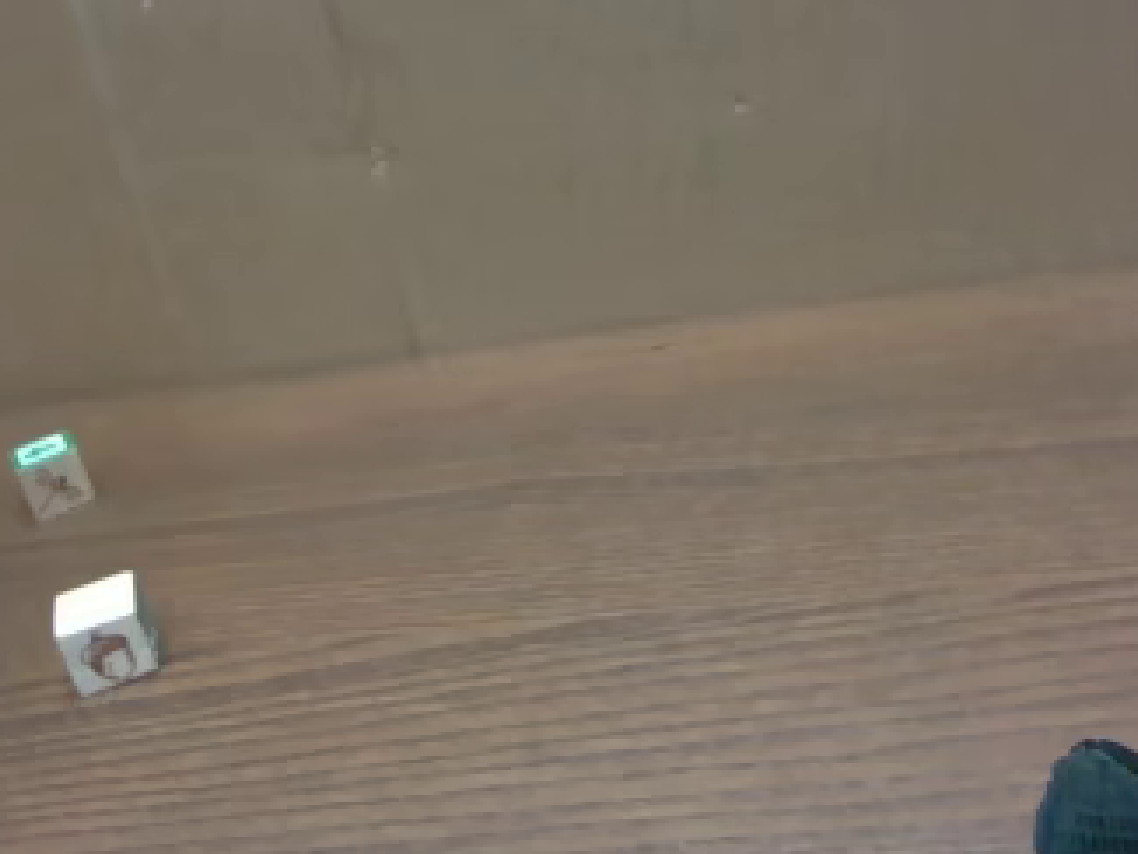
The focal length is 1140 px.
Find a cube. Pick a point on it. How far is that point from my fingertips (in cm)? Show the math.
Where the fingertips would meet: at (498, 798), depth ≈ 9.5 cm
Cube: at (103, 617), depth ≈ 41.8 cm
Ahead = object depth - fingertip depth = 41.8 - 9.5 = 32.3 cm
Right of the fingertips ≈ -14.7 cm
Down from the fingertips ≈ 5.3 cm
Straight-line distance = sqrt(ahead^2 + right^2 + down^2) = sqrt(32.3^2 + (-14.7)^2 + 5.3^2) = 35.9 cm
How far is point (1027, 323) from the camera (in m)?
0.543
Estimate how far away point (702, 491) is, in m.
0.466
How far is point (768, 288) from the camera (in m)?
0.612
